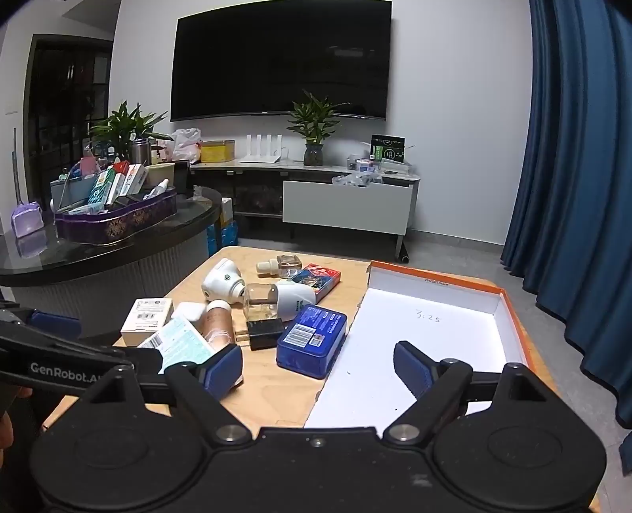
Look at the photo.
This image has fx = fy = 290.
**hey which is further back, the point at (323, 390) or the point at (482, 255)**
point at (482, 255)

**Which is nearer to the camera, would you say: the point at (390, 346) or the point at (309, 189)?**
point at (390, 346)

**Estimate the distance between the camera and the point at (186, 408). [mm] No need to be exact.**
65

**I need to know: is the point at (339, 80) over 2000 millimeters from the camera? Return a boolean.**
False

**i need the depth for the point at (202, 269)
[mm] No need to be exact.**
515

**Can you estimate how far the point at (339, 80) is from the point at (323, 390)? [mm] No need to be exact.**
1637

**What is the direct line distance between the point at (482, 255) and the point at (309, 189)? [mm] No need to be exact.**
1193

